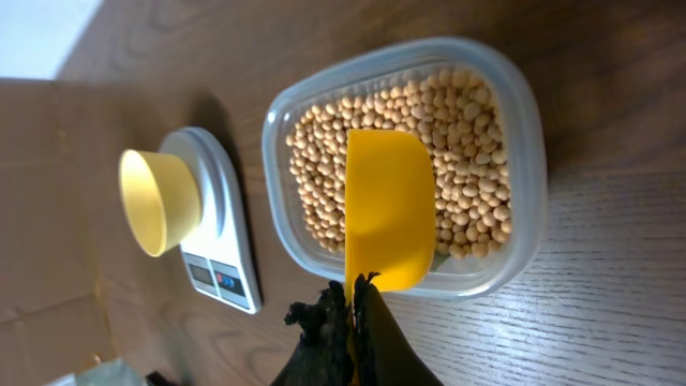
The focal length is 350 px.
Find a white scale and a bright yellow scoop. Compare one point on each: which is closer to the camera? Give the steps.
White scale: pixel (215, 247), depth ~ 40.8 cm
Bright yellow scoop: pixel (389, 175), depth ~ 11.4 cm
Compare the depths: 11.4 < 40.8
Answer: bright yellow scoop
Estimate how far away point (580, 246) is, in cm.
18.2
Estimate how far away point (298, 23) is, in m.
0.287
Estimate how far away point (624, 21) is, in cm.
15.5
